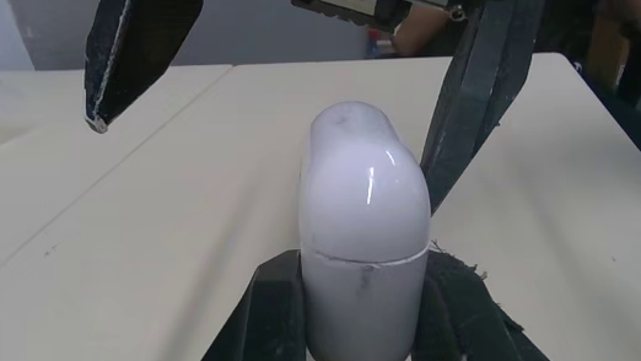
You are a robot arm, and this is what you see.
<question>how wide would u say the lid @ (355, 167) is</question>
<answer>1.9 centimetres</answer>
<question>What's the distance from my viewpoint to the earbud case @ (364, 260)?</question>
<answer>7.1 centimetres</answer>
<question>What distance is there between the earbud case @ (364, 260) and the lid @ (355, 167)?</question>
<answer>1.4 centimetres</answer>
